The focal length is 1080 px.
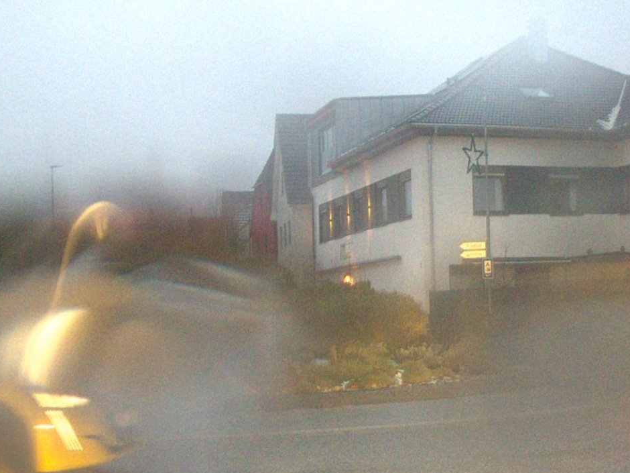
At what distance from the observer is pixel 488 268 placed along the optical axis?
116 ft

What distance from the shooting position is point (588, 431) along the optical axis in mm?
11011

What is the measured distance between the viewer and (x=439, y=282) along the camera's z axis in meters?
38.2

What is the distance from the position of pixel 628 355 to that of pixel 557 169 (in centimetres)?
1141

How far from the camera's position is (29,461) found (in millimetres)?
8260

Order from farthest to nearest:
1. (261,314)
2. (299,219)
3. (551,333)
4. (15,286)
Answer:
(299,219)
(551,333)
(261,314)
(15,286)

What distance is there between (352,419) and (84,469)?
3.91 m

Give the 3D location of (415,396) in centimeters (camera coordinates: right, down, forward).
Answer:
(132, 201, 1418)

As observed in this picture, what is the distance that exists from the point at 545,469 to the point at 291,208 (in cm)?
4932

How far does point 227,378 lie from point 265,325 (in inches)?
137

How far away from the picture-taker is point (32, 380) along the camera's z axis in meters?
8.57

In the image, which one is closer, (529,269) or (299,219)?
(529,269)

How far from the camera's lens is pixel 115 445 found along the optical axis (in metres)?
9.10

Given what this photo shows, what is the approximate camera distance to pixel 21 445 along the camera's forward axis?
822 centimetres

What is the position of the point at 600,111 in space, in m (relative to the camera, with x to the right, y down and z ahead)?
(11.09, -4.63, 41.64)

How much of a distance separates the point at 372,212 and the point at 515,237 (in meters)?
7.03

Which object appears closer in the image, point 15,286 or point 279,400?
point 279,400

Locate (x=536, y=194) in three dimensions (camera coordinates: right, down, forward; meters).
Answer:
(8.12, -1.47, 39.33)

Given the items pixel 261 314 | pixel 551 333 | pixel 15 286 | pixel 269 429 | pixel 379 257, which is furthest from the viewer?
pixel 379 257

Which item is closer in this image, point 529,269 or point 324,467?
point 324,467

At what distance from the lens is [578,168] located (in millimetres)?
40023

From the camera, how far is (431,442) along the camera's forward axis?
10.6 metres

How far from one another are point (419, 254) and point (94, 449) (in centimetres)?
3040
